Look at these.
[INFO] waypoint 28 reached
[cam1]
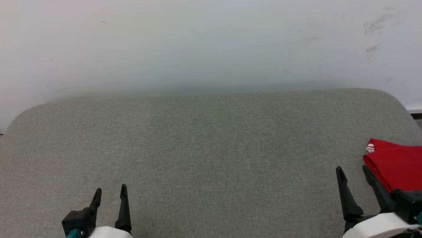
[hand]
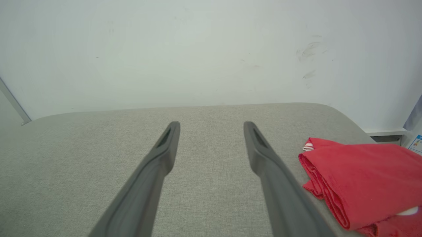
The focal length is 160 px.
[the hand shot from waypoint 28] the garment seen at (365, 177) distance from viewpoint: 21.6 cm.
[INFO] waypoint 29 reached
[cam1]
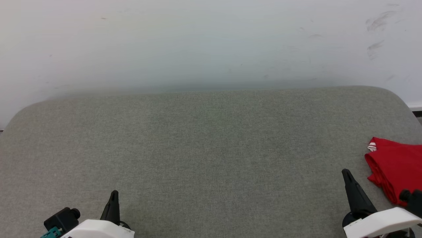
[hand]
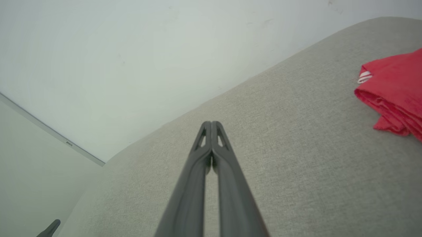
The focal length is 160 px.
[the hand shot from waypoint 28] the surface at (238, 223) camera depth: 21.9 cm.
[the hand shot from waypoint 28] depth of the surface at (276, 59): 60.9 cm.
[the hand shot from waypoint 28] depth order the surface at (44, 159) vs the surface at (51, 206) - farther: The surface at (44, 159).
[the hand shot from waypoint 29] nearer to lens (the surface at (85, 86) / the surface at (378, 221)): The surface at (378, 221).
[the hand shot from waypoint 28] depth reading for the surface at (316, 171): 24.8 cm.
